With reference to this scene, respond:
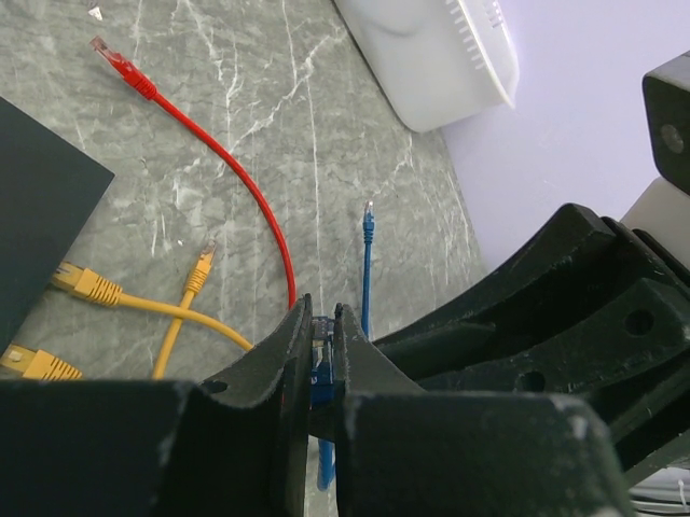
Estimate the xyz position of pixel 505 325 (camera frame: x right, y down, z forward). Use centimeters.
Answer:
(5.9, 2.4, 15.4)

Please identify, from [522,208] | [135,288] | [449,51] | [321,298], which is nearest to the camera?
[135,288]

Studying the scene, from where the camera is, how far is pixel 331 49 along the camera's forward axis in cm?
51.1

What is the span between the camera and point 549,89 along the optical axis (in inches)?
27.11

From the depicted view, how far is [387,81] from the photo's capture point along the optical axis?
1.881 ft

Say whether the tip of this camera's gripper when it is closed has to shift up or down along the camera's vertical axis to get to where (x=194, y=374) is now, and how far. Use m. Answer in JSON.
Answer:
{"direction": "down", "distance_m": 0.053}

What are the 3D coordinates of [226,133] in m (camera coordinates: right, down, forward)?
(-0.094, -0.103, 0.338)

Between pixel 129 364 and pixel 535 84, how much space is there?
2.399 ft

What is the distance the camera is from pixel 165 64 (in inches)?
12.08

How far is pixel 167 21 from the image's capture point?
0.318 metres

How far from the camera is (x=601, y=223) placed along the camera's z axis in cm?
14.1

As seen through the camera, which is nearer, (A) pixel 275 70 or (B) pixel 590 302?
(B) pixel 590 302

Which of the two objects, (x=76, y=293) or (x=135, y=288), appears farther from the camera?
(x=135, y=288)

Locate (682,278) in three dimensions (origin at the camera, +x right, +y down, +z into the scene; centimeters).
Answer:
(10.4, 0.5, 12.8)

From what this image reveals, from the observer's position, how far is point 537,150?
71.3cm

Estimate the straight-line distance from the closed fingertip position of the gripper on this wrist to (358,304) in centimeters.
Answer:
27.3

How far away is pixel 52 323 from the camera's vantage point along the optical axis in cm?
21.0

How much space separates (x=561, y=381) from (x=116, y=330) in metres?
0.221

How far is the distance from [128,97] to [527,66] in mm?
657

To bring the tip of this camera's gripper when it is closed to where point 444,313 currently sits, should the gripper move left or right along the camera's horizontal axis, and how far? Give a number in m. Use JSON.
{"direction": "right", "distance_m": 0.044}

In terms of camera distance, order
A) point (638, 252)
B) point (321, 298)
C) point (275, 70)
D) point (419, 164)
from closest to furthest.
point (638, 252) → point (321, 298) → point (275, 70) → point (419, 164)

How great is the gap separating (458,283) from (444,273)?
4.8cm

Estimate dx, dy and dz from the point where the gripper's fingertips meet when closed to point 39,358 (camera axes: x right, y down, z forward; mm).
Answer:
(-131, 26, 39)

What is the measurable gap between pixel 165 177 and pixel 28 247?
0.359 feet

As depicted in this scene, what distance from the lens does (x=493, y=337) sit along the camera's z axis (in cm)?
15.8

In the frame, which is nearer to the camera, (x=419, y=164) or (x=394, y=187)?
(x=394, y=187)

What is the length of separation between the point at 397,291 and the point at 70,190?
1.144 ft
